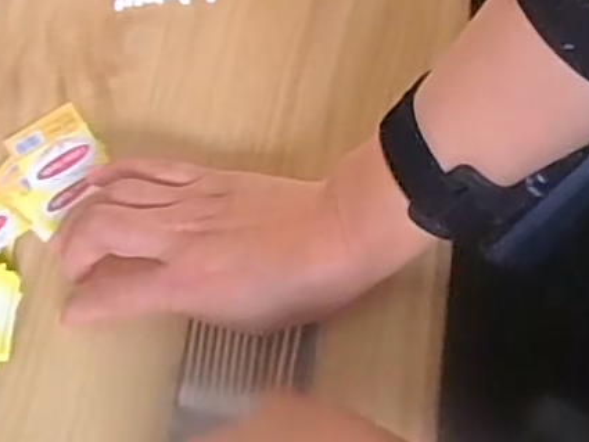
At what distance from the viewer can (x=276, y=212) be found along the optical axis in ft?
1.136

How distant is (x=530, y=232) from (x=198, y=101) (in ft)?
0.614

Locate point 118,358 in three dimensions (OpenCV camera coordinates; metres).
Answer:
(-0.082, 0.064, 0.384)

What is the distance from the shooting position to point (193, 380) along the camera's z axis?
14.25 inches

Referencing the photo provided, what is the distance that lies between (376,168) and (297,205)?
0.127 ft

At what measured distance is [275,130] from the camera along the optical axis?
0.409 metres

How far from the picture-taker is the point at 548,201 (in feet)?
1.064

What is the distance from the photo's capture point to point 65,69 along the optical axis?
0.431m

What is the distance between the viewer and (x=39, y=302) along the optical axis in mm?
392

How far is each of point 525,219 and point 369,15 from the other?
0.154 m

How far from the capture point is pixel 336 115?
1.343ft

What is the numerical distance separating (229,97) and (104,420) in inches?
6.71

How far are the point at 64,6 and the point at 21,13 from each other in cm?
2.4

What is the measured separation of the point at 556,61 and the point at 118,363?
243 millimetres

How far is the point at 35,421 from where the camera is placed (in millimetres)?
372

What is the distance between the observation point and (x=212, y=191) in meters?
0.363

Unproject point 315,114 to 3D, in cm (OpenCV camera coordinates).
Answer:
(1.2, -5.6, 41.1)

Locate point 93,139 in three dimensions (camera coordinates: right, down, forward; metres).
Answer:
(-0.102, -0.043, 0.411)
